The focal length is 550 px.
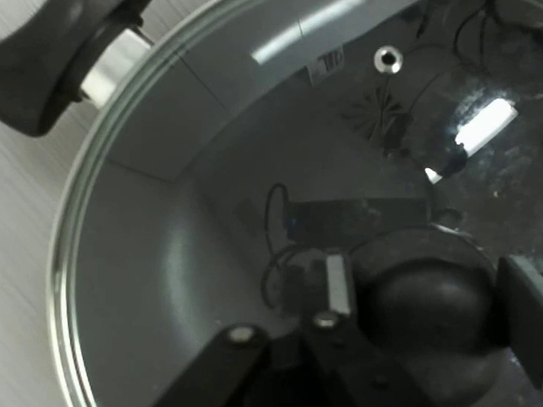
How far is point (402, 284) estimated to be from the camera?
0.156m

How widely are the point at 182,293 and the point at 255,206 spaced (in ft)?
0.150

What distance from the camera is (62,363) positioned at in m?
0.222

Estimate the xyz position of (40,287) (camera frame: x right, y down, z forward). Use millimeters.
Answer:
(-132, 49, 331)

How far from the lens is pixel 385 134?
7.98 inches

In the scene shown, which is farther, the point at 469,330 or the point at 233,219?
the point at 233,219

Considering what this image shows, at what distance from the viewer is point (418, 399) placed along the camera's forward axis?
9.0 cm

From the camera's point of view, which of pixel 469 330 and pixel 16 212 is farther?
pixel 16 212

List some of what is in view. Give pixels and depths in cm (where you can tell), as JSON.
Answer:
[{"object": "glass lid", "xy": [200, 183]}, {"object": "round black knob", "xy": [431, 303], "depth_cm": 15.3}]

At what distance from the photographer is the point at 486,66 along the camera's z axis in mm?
201

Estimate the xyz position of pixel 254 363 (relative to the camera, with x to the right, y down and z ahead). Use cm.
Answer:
(-0.3, 3.2, 10.8)

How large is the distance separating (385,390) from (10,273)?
0.293 metres

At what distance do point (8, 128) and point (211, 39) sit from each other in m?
0.173

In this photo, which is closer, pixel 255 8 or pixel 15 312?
pixel 255 8

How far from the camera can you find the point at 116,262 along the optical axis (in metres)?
0.221

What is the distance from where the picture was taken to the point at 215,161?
8.38 inches

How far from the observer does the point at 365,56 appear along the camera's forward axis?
20.3 cm

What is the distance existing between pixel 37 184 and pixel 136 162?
13.6 cm
